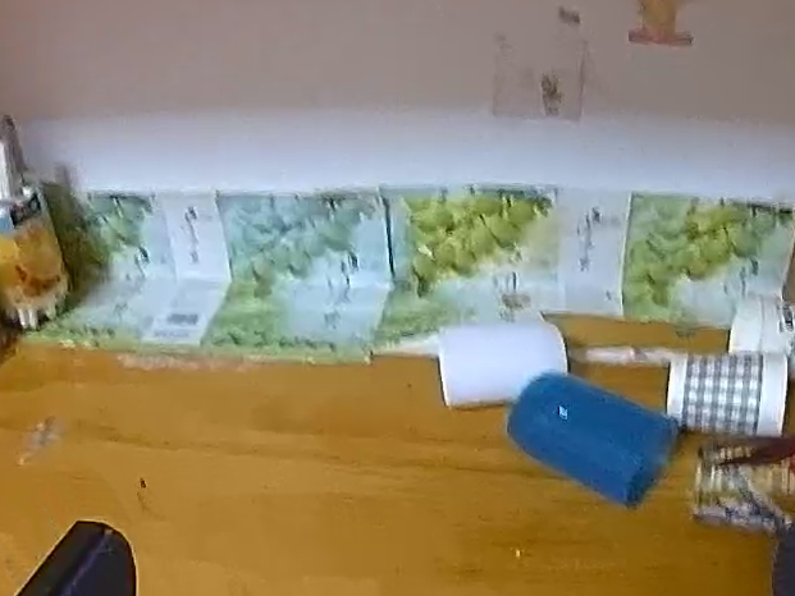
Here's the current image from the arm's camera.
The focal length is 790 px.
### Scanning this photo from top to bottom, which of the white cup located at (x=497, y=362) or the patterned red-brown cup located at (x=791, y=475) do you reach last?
the patterned red-brown cup

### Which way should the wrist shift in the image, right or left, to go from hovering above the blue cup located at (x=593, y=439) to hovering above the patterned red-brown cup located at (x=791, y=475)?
right

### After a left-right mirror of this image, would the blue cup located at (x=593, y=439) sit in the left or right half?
left

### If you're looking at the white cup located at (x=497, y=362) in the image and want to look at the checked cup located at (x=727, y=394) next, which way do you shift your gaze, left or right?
right

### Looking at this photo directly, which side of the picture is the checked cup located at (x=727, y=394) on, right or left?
right

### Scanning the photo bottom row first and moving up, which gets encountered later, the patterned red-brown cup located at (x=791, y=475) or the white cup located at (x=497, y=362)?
the white cup

